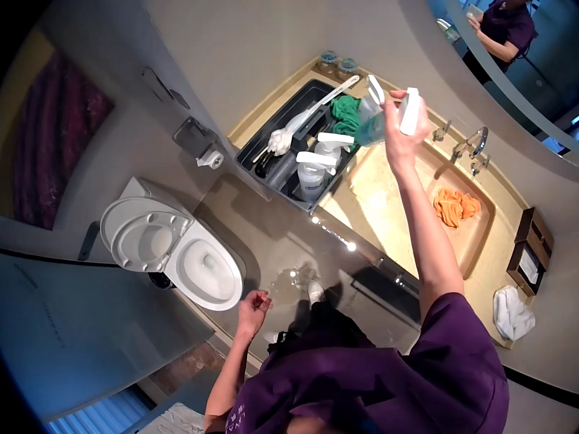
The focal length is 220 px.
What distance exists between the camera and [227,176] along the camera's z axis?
1569 mm

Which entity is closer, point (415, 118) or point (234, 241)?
point (415, 118)

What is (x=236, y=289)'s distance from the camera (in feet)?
3.379

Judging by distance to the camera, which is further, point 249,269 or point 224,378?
point 249,269

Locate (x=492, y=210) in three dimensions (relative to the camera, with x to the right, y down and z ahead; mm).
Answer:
(835, -28, 634)

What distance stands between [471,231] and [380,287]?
72.8cm

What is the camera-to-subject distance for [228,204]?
1531mm

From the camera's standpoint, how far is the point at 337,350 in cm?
25.9

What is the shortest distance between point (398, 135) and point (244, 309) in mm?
498

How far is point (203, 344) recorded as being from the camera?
4.504ft

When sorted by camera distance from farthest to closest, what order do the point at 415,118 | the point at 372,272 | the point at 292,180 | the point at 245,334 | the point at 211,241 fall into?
1. the point at 372,272
2. the point at 211,241
3. the point at 292,180
4. the point at 245,334
5. the point at 415,118

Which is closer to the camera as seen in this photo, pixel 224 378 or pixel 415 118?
pixel 415 118

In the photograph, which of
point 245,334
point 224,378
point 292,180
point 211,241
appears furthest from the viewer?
point 211,241

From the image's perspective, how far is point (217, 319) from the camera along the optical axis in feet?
4.766

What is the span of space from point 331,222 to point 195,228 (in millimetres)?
774

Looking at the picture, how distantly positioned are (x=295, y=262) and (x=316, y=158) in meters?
1.051

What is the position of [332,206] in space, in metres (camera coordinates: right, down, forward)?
(0.131, -0.033, 0.665)

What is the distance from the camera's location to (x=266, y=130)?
657 millimetres

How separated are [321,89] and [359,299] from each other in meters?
1.199

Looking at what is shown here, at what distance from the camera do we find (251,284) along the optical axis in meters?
1.386

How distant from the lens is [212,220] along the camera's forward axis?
1.529 m

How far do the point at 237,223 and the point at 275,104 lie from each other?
902mm

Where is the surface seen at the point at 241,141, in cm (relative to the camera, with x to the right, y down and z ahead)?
(-17.6, -26.9, 75.8)
